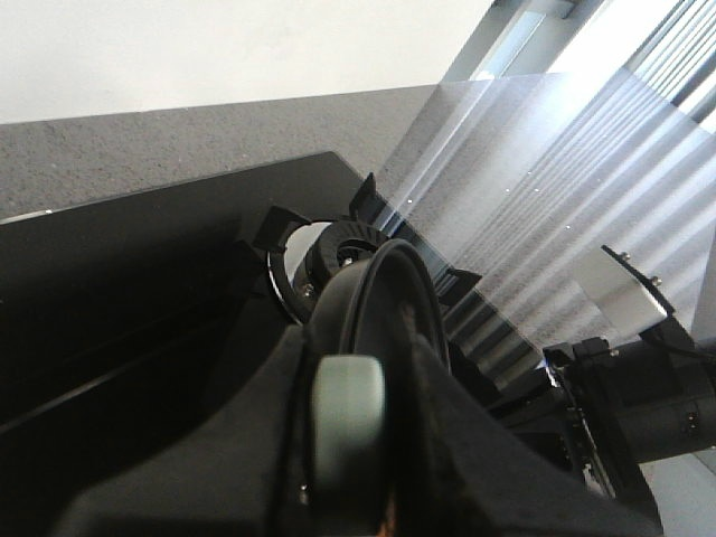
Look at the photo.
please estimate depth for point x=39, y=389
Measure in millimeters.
In this image, the depth of point x=39, y=389 is roughly 319 millimeters.
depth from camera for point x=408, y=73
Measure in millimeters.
The camera sees point x=408, y=73 at a depth of 976 millimeters.
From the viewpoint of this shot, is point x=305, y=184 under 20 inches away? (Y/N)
N
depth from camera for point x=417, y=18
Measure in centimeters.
The range from the camera to point x=417, y=18 is 82.9 centimeters.
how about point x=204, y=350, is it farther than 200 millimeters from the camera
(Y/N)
Y
